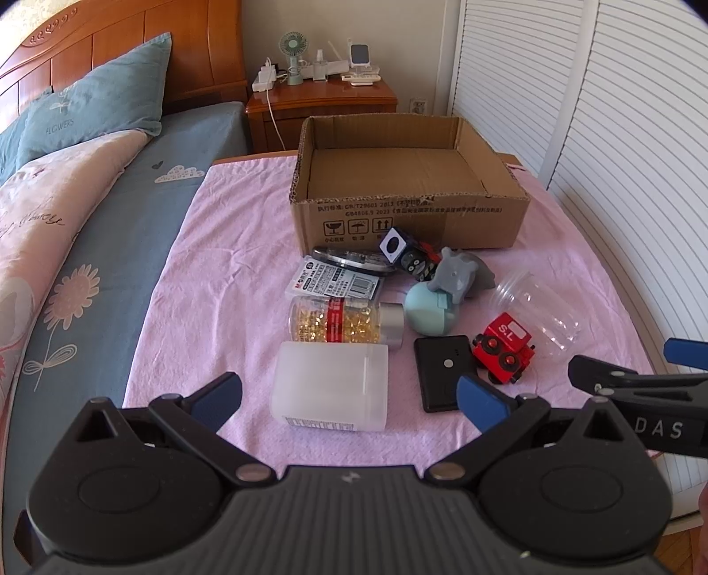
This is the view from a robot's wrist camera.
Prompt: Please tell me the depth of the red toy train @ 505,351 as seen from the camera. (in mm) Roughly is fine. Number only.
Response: 255

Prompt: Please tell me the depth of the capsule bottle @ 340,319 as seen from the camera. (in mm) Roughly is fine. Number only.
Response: 257

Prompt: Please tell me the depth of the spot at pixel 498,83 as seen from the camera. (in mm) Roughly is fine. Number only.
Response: 836

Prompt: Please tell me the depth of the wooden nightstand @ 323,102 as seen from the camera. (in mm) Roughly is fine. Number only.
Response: 881

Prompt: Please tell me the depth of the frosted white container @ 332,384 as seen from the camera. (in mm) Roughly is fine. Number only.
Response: 225

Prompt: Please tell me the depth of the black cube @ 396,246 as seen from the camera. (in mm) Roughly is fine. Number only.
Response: 324

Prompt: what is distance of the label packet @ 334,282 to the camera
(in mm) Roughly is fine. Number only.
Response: 323

